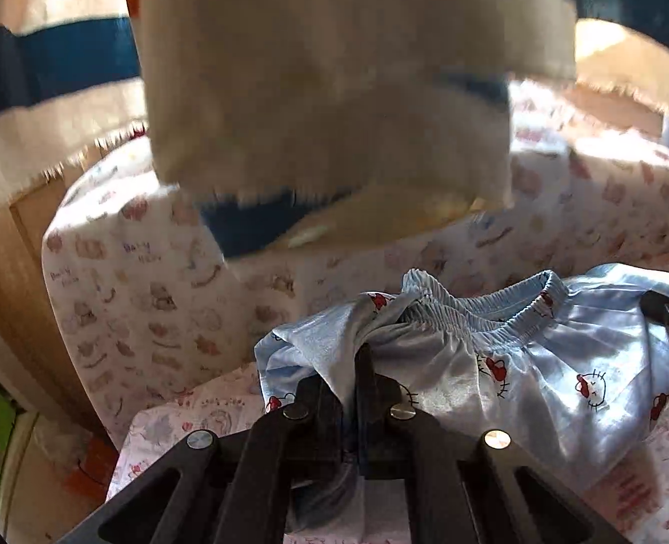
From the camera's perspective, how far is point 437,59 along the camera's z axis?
0.08 metres

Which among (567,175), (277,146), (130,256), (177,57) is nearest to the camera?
(177,57)

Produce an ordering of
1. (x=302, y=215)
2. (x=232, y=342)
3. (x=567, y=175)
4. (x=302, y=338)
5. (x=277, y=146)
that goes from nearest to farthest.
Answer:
(x=277, y=146), (x=302, y=338), (x=302, y=215), (x=567, y=175), (x=232, y=342)

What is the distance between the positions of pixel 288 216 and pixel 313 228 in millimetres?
15

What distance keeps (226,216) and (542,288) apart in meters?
0.19

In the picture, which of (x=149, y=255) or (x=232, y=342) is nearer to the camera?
(x=149, y=255)

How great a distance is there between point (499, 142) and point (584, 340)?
0.12m

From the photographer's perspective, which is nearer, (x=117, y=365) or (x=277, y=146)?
(x=277, y=146)

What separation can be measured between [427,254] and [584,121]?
0.29 metres

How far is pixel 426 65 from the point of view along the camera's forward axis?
8.2 cm

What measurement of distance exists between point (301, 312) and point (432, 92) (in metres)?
0.21

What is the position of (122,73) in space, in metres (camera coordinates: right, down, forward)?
(-0.172, -0.159, 0.164)

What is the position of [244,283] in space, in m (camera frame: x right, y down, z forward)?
(-0.078, 0.010, 0.260)

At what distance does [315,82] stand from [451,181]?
7.2 cm

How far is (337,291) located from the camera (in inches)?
10.42

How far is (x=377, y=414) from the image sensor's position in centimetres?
7.6

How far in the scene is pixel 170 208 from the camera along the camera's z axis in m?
0.22

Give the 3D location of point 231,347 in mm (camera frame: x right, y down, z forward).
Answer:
(-109, 79, 305)

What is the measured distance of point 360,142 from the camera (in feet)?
0.30

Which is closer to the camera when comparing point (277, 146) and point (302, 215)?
point (277, 146)

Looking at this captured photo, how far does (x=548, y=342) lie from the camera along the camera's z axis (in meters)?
0.14

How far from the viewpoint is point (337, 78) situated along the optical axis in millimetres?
67

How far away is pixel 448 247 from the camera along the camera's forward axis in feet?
0.81
